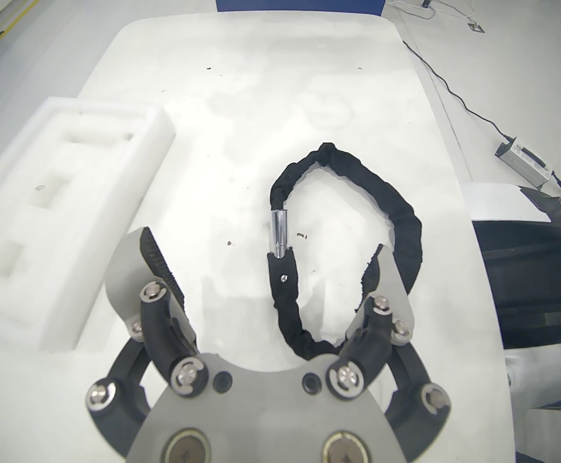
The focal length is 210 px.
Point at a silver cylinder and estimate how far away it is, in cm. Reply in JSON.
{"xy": [279, 233], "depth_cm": 20.5}
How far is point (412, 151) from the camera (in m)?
0.285
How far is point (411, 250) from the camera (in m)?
0.209
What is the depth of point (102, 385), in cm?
6.4
